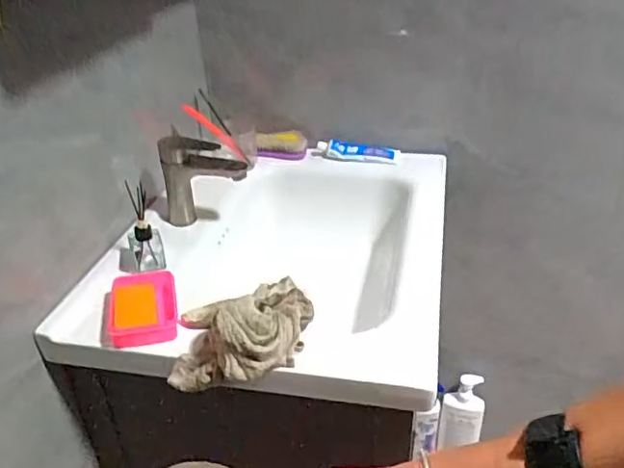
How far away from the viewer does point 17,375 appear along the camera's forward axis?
638mm

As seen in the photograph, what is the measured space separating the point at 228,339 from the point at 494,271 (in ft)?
2.355

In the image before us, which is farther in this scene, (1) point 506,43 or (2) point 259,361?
(1) point 506,43

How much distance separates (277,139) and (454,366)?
0.685m

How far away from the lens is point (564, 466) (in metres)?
0.380

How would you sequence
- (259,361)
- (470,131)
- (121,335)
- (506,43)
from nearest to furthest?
(259,361)
(121,335)
(506,43)
(470,131)

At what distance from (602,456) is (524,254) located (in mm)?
790

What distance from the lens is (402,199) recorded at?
1120 mm

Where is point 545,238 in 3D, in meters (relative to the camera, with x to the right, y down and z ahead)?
(0.453, 0.008, 1.111)

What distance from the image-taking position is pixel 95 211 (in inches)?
31.63

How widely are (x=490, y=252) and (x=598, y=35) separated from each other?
42.5 centimetres

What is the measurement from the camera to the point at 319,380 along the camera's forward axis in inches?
24.56

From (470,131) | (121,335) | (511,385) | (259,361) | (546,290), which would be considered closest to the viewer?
(259,361)

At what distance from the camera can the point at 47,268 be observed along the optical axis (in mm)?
688

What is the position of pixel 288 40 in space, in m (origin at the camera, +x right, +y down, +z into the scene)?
(-0.041, -0.333, 0.986)

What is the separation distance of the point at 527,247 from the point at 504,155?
18.4 centimetres

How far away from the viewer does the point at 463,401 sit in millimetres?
1389

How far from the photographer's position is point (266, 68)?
1.028 meters

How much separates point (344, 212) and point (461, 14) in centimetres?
44.4

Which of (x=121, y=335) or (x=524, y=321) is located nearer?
(x=121, y=335)

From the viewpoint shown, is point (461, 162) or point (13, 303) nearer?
point (13, 303)

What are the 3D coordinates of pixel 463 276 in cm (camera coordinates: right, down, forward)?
(30.5, 8.6, 115.2)

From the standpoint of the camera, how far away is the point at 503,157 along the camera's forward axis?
3.622ft
